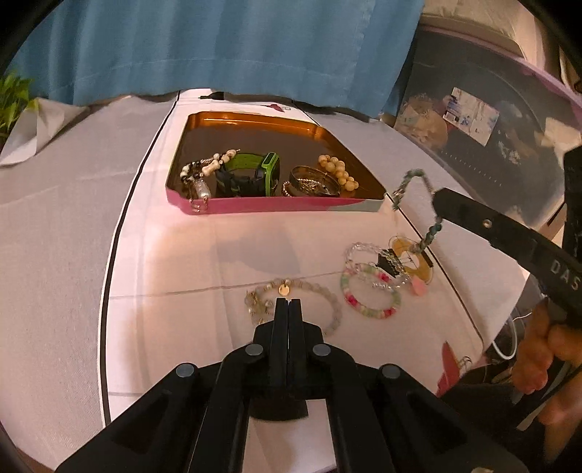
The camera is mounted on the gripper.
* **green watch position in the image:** <267, 171>
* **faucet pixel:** not in the image
